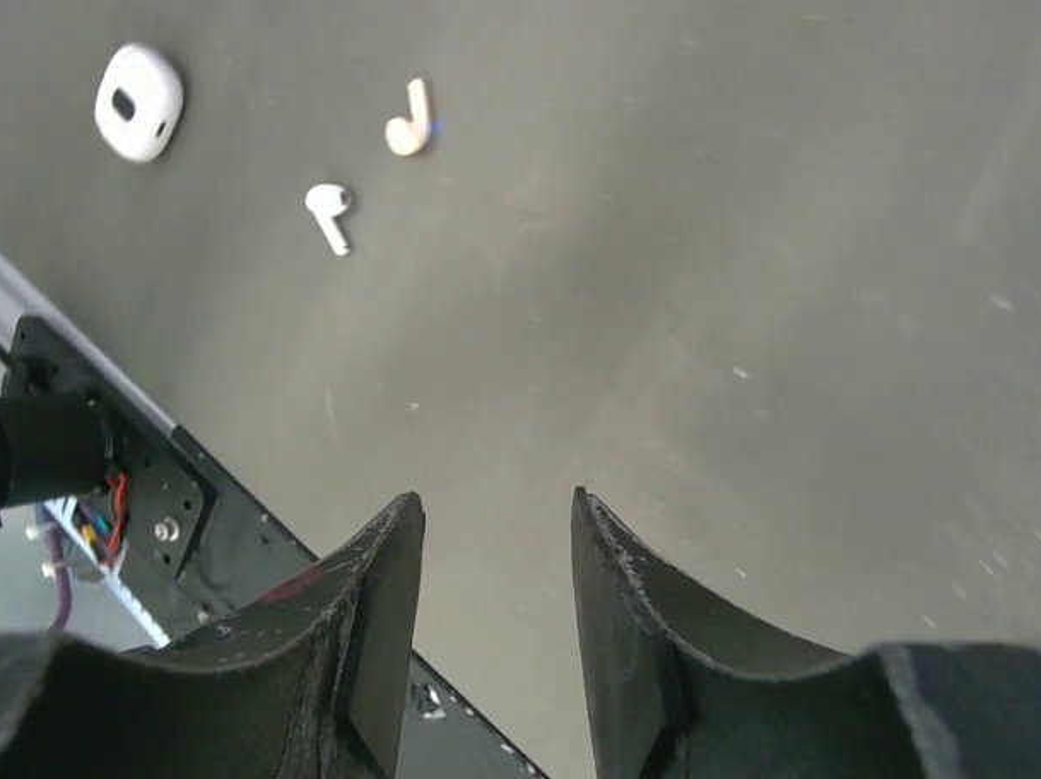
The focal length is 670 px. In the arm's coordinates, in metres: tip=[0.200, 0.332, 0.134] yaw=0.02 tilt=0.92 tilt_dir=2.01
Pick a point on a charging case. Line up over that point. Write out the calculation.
Charging case: pixel (141, 94)
Going straight down, the gripper lands at: (649, 452)
Error right in the picture: about -0.255 m
Error up in the picture: about 0.170 m
Picture right, in the arm's axes = (cos(yaw), sin(yaw)) = (cos(0.02), sin(0.02)) = (1.000, 0.020)
Picture up, in the arm's axes = (-sin(yaw), cos(yaw)) = (-0.020, 1.000)
Move = error right * picture right + error up * picture up = -0.255 * (1.000, 0.020) + 0.170 * (-0.020, 1.000) = (-0.258, 0.165) m
New position = tip + move = (0.200, 0.332) + (-0.258, 0.165) = (-0.058, 0.497) m
Length of the move = sqrt((-0.258)^2 + 0.165^2) = 0.306 m
Already lined up (within 0.02 m)? 0.306 >= 0.02, so no
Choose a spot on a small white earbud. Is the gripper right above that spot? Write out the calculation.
Small white earbud: pixel (405, 135)
Going straight down, the gripper lands at: (649, 452)
Error right in the picture: about -0.103 m
Error up in the picture: about 0.131 m
Picture right, in the arm's axes = (cos(yaw), sin(yaw)) = (cos(0.02), sin(0.02)) = (1.000, 0.020)
Picture up, in the arm's axes = (-sin(yaw), cos(yaw)) = (-0.020, 1.000)
Move = error right * picture right + error up * picture up = -0.103 * (1.000, 0.020) + 0.131 * (-0.020, 1.000) = (-0.106, 0.129) m
New position = tip + move = (0.200, 0.332) + (-0.106, 0.129) = (0.094, 0.461) m
Length of the move = sqrt((-0.106)^2 + 0.129^2) = 0.167 m
Lined up (within 0.02 m)? 0.167 >= 0.02, so no
